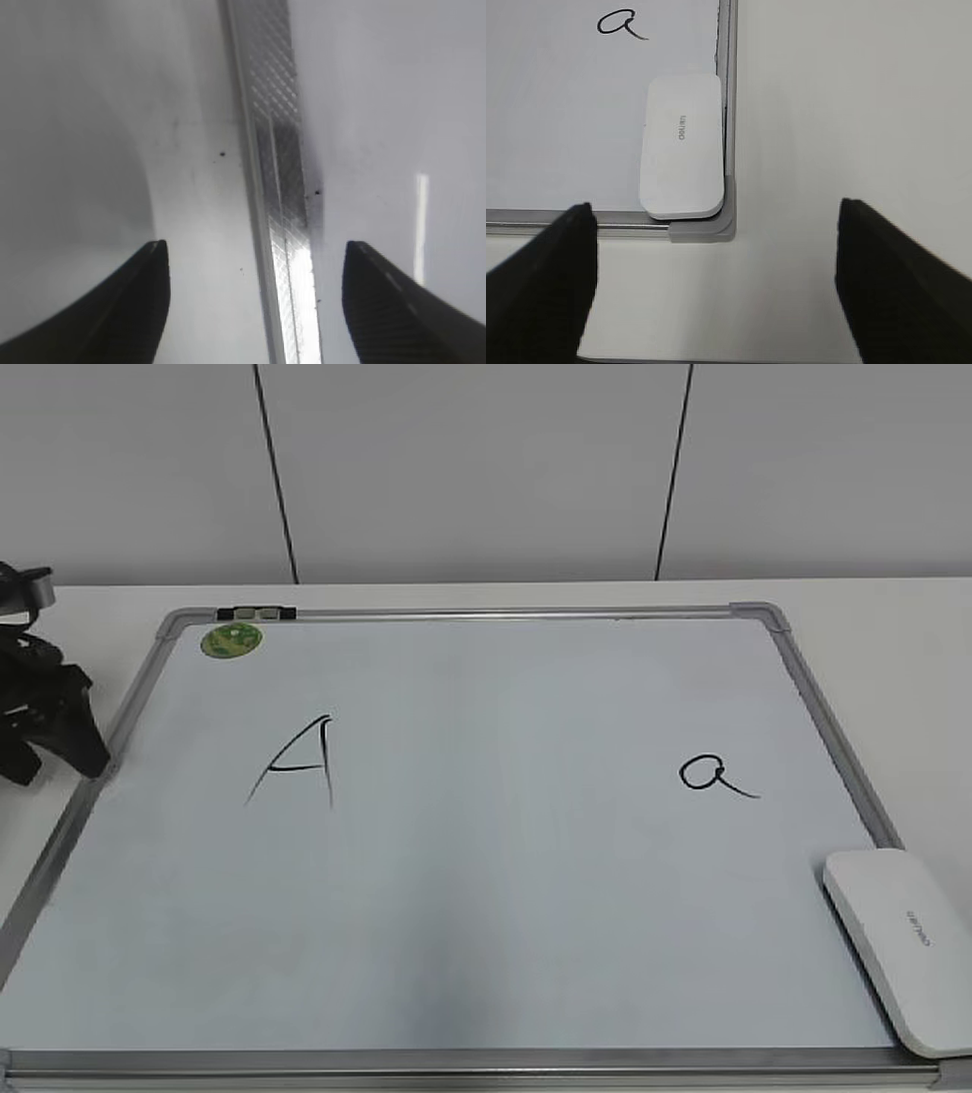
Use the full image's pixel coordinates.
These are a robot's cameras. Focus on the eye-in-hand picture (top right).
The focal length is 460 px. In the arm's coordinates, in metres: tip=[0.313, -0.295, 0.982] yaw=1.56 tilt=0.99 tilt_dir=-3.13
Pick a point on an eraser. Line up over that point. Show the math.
Eraser: pixel (681, 147)
Where the gripper would land: (717, 350)
Gap right in the picture ≈ -0.025 m
Gap up in the picture ≈ 0.135 m
Picture right, in the arm's axes = (cos(yaw), sin(yaw)) = (cos(1.56), sin(1.56)) = (0.011, 1.000)
Picture up, in the arm's axes = (-sin(yaw), cos(yaw)) = (-1.000, 0.011)
Move = gap right × picture right + gap up × picture up = -0.025 × (0.011, 1.000) + 0.135 × (-1.000, 0.011) = (-0.135, -0.024) m
Goal = tip + move = (0.313, -0.295) + (-0.135, -0.024) = (0.178, -0.319) m
Distance to move = √((-0.135)² + (-0.024)²) = 0.137 m
Lined up to begin with (within 0.02 m)? 0.137 ≥ 0.02, so no
